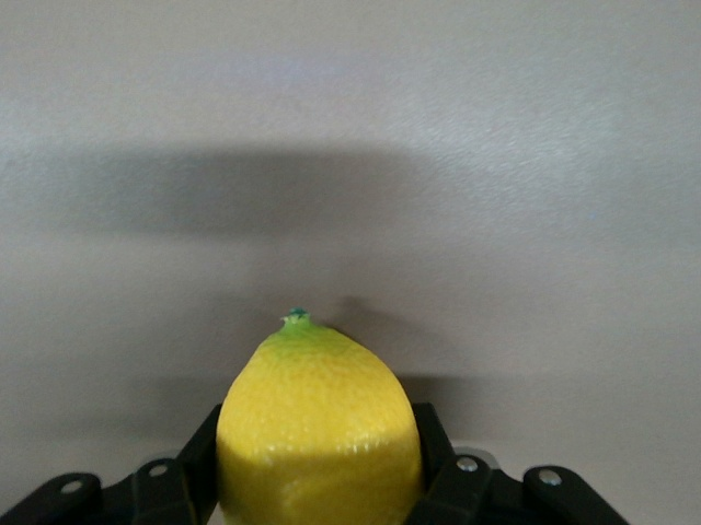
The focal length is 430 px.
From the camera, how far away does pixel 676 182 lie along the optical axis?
147mm

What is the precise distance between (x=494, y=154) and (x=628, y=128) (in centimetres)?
4.6

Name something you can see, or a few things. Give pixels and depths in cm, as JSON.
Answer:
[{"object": "lemon", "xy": [319, 430], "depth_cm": 11.7}]

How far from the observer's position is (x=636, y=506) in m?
0.172

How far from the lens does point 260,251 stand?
157 millimetres

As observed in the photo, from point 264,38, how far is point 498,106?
0.272ft

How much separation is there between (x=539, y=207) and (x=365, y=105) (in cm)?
7.1

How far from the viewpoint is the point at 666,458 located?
0.168m

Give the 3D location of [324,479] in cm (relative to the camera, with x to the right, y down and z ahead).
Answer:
(-0.8, 5.8, 11.4)

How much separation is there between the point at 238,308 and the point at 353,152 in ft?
0.238

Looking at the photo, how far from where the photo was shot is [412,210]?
15.2cm

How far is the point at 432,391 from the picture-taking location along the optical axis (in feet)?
0.544

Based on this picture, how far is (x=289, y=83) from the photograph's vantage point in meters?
0.145

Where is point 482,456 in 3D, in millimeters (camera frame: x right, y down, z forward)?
(52, 78, 169)

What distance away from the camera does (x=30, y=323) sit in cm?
16.7

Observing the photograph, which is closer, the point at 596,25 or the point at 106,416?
the point at 596,25
